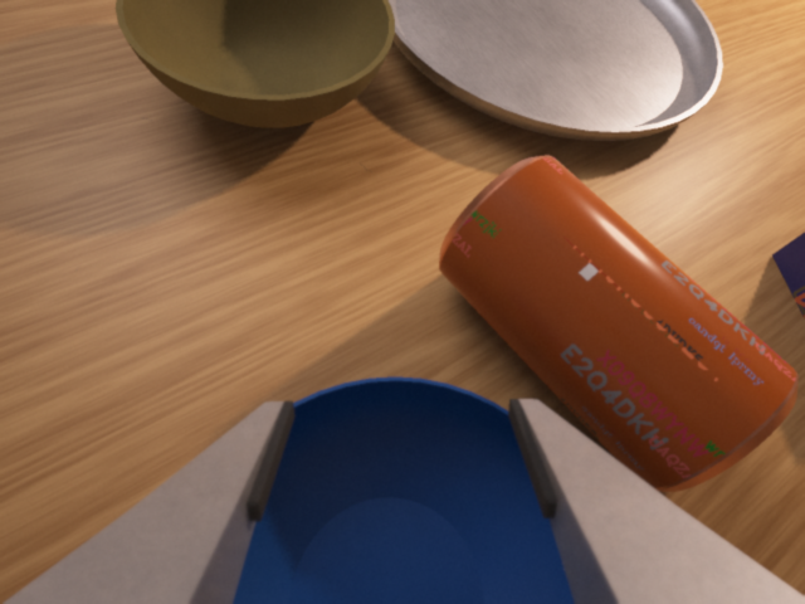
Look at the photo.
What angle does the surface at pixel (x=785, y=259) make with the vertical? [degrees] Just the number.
0
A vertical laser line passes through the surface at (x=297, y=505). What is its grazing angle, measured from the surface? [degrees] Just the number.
59
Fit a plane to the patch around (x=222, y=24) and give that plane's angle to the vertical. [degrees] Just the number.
50
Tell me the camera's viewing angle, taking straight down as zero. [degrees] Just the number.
30
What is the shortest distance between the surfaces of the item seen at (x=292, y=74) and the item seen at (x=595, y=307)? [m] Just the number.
0.085
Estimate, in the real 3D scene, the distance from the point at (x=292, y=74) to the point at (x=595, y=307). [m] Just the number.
0.212
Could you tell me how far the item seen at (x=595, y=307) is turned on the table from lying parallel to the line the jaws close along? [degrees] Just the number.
50
